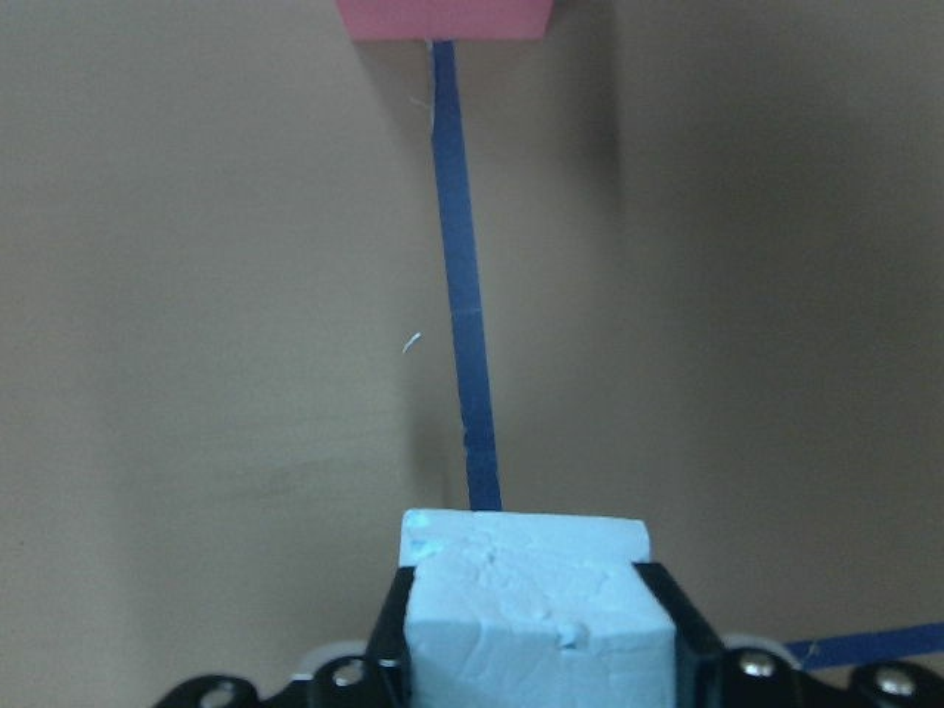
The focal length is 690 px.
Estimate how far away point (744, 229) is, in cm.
21.2
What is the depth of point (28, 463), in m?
0.215
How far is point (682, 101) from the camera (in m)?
0.208
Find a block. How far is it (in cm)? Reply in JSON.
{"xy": [533, 612], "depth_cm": 12.7}
